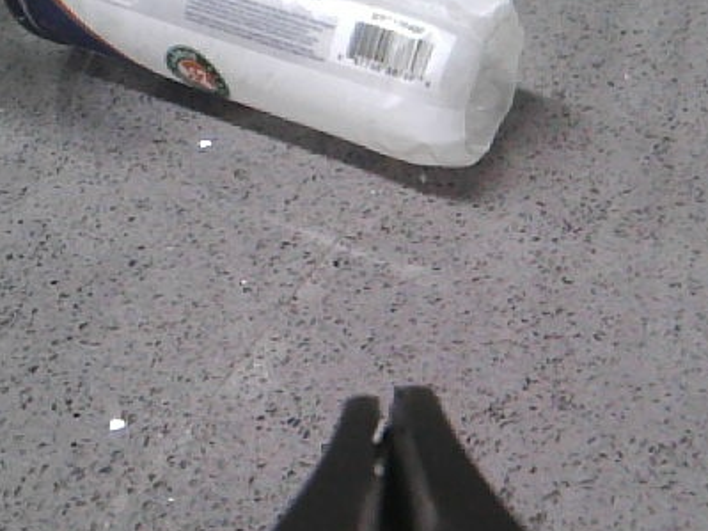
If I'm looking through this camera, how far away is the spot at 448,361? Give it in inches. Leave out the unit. 11.4
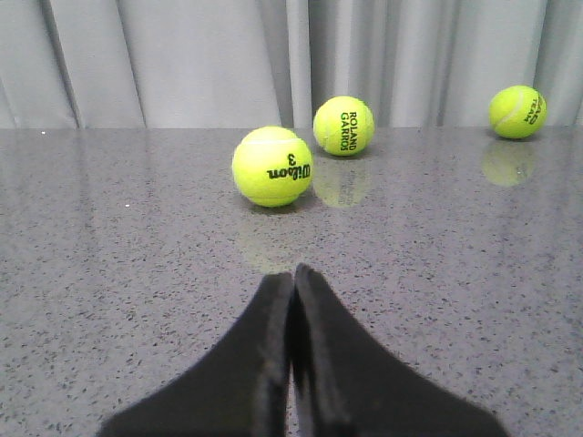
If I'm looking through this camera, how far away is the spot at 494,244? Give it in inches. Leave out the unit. 12.6
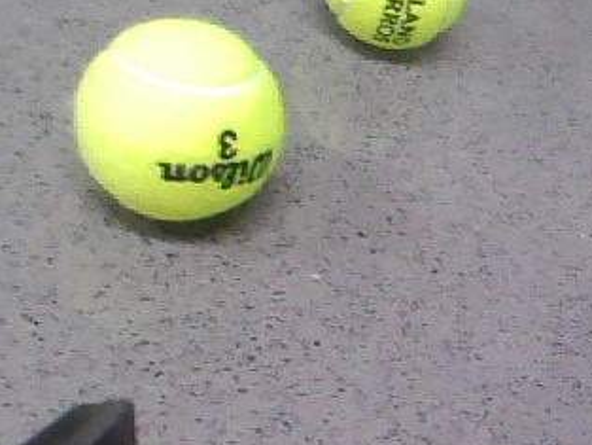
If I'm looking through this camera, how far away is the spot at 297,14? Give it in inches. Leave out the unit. 17.7
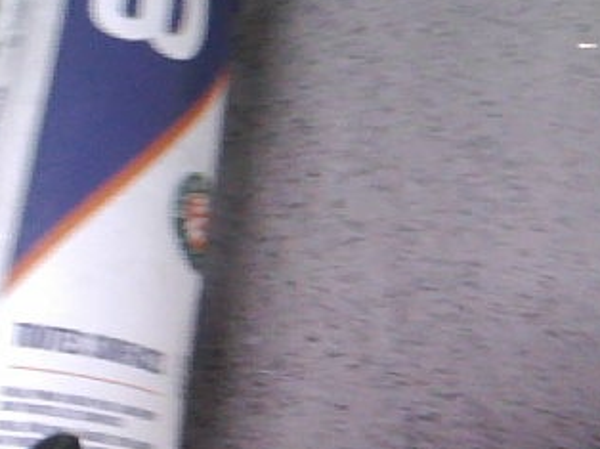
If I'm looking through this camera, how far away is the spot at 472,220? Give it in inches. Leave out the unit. 12.5
